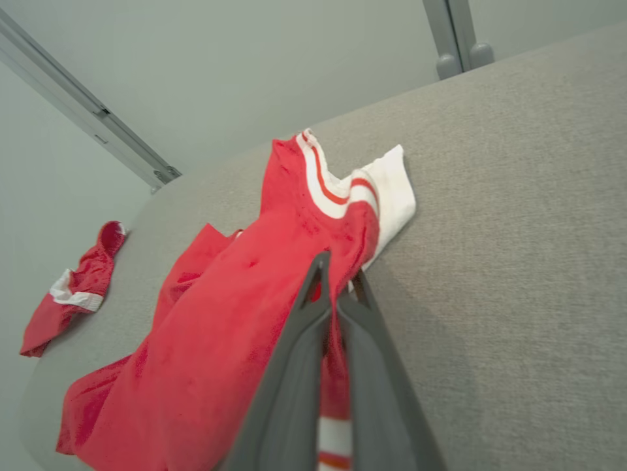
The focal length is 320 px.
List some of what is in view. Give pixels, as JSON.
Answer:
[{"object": "garment", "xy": [244, 314]}]

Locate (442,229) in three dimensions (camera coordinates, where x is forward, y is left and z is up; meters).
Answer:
(0.232, -0.094, 0.004)

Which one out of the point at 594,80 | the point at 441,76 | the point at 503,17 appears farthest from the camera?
the point at 441,76

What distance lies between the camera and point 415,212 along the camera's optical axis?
25.4cm

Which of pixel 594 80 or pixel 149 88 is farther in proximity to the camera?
pixel 149 88

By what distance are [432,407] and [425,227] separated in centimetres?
12.2

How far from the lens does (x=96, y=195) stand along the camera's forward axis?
0.933 metres

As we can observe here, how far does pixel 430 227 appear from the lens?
23.8 cm

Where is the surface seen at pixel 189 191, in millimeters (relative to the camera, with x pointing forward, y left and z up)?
(547, 208, 74)

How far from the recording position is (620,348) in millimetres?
144

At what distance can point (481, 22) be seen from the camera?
57.8 cm

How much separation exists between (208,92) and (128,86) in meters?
0.256

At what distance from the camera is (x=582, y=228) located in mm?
183

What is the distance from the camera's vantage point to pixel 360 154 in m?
0.343

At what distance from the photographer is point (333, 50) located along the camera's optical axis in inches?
27.41

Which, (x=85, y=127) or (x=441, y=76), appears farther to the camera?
(x=85, y=127)

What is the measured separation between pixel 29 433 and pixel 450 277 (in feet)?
1.837

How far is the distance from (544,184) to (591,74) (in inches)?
5.06
